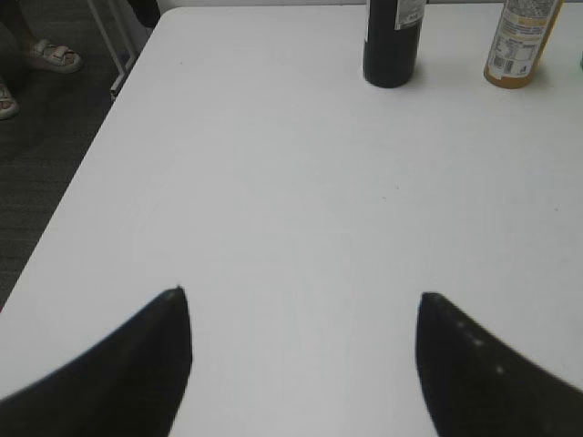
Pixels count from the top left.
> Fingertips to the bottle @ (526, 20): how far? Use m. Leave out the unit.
0.450
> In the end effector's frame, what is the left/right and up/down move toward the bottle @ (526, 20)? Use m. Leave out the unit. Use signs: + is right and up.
0.225, 0.084
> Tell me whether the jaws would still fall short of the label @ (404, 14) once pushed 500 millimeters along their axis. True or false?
false
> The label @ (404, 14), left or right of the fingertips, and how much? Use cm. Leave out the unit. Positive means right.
10.7
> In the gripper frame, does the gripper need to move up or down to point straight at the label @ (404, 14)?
up
